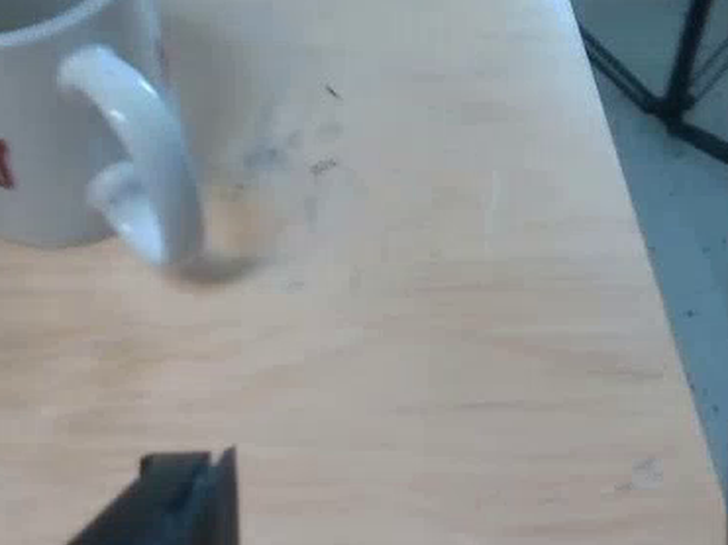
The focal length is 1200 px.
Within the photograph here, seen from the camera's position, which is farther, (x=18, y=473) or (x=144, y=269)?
(x=144, y=269)

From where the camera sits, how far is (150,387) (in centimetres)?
38.6

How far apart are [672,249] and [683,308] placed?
78mm

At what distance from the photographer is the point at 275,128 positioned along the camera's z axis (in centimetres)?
44.9

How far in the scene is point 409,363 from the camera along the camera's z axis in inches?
15.35

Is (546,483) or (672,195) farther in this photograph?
(672,195)

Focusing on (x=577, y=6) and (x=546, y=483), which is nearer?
(x=546, y=483)

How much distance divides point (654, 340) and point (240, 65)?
192mm

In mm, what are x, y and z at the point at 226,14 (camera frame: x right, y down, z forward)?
(-54, -103, 484)

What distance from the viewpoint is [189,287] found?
1.339 feet

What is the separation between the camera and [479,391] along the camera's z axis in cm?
38.4

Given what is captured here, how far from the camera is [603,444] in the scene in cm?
37.2

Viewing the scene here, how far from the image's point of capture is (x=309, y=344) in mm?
394

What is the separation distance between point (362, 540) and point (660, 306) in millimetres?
130

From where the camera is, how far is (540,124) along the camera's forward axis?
45.0 centimetres

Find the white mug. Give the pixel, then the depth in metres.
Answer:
[0,38], 0.341 metres

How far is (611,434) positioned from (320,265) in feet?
0.373

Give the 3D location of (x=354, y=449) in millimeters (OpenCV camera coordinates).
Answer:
(-3, 55, 372)
